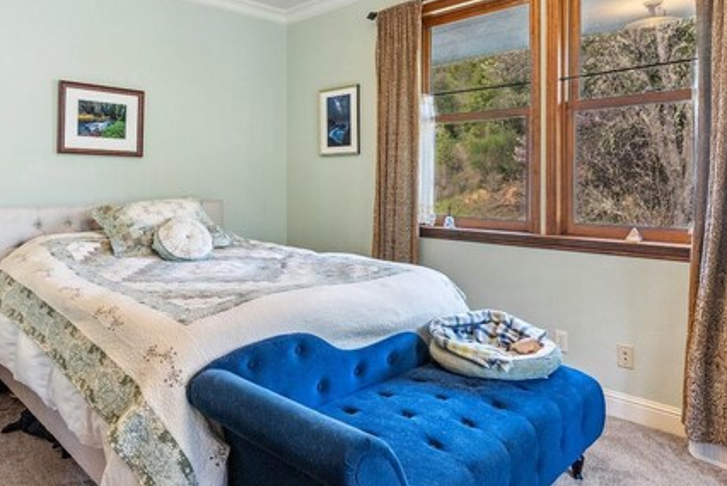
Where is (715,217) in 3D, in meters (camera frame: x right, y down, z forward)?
(1.44, -0.12, 2.35)

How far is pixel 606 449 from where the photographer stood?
8.36ft

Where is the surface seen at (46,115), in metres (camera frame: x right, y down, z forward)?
(-1.94, -0.78, 3.07)

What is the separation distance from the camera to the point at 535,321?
3.10 metres

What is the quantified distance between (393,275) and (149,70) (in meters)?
2.37

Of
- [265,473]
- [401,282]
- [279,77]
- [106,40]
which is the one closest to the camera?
[265,473]

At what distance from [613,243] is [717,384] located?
723 mm

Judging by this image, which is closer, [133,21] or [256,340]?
[256,340]

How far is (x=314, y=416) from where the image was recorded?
128 cm

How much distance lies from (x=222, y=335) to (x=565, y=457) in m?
1.20

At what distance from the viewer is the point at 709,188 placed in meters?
2.36

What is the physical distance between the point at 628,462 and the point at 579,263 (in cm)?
94

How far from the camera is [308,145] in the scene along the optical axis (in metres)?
4.23

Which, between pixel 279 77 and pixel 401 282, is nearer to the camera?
pixel 401 282

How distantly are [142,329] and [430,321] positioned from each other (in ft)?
3.85

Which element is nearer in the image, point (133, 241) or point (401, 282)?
point (401, 282)

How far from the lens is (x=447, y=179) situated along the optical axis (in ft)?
11.5

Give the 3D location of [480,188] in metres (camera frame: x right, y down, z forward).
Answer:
(0.71, -0.35, 3.36)

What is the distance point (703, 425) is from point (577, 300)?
0.73 meters

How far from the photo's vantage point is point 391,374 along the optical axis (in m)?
2.11

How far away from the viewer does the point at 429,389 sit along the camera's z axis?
1.92 m

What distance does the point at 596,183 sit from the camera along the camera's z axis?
2.93 metres

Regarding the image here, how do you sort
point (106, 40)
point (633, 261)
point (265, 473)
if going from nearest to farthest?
point (265, 473) < point (633, 261) < point (106, 40)
